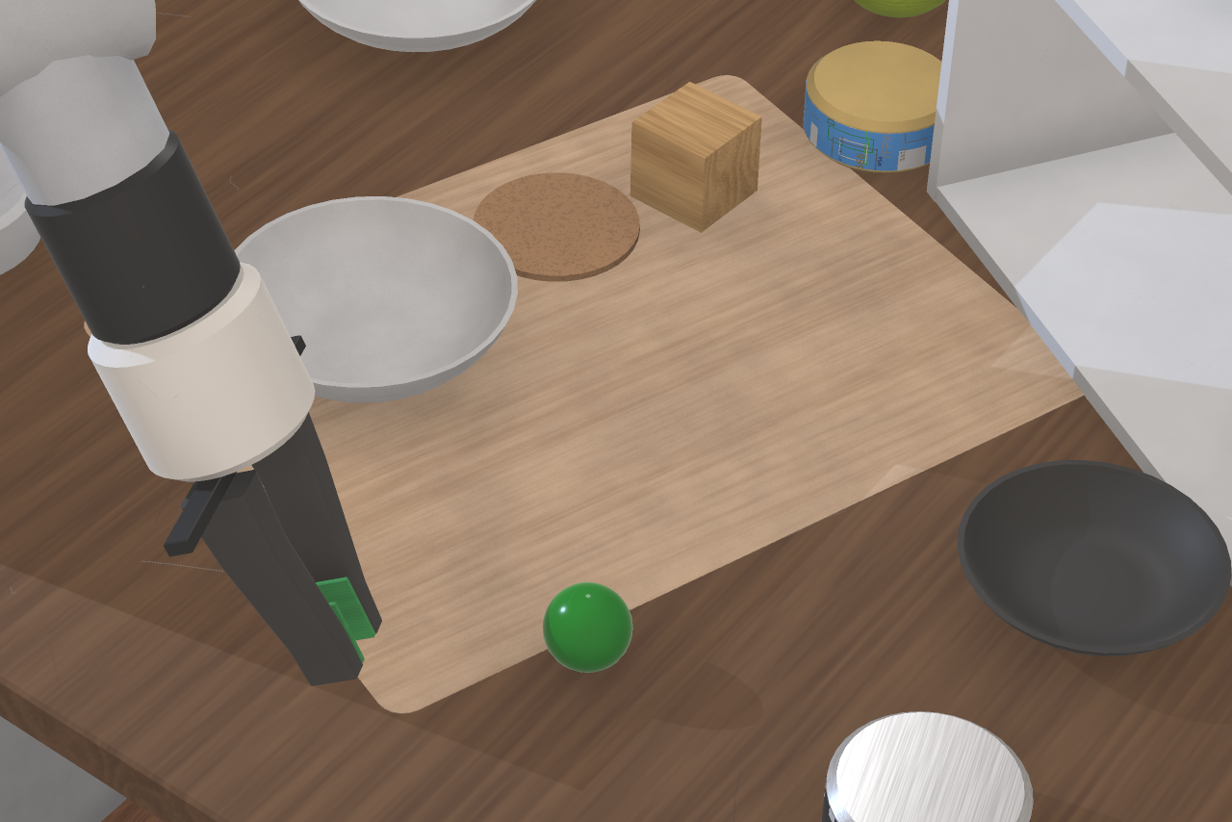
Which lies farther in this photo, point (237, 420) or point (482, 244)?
point (482, 244)

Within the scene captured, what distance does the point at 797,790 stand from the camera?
3.685 ft

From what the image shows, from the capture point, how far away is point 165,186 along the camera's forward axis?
2.982ft

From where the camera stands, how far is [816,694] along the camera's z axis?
3.819 feet

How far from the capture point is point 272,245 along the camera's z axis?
4.409 ft

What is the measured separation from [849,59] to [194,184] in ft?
2.035

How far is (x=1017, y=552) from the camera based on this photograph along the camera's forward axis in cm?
122.4

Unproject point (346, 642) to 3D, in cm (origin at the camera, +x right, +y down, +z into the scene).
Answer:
(-10.3, 8.9, 100.8)

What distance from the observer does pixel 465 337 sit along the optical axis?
4.349 feet

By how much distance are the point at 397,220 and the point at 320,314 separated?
64 mm

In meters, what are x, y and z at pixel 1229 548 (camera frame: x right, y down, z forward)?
(0.284, 0.064, 1.222)

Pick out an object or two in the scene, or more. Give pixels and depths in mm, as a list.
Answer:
- ball [587, 627]: 1144 mm
- can [873, 106]: 1434 mm

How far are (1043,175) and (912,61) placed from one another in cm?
10.1

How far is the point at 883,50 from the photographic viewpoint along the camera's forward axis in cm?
147.4

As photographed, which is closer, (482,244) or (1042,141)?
(482,244)

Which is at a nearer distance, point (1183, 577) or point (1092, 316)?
point (1183, 577)

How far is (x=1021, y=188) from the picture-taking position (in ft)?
4.672

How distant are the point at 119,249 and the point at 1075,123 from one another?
0.679 m
